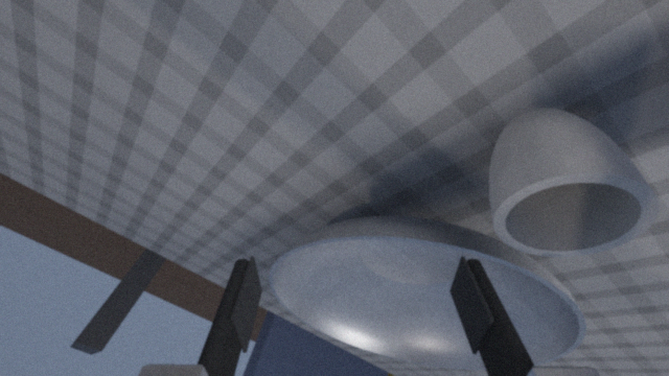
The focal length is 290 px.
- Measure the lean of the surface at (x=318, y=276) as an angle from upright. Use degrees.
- 53°
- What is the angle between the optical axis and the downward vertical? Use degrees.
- 49°
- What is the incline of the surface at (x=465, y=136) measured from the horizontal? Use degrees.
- 0°
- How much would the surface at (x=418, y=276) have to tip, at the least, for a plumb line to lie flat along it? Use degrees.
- 90°
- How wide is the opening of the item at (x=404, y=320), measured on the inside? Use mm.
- 218 mm
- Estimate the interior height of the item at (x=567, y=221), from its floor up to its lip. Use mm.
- 49 mm
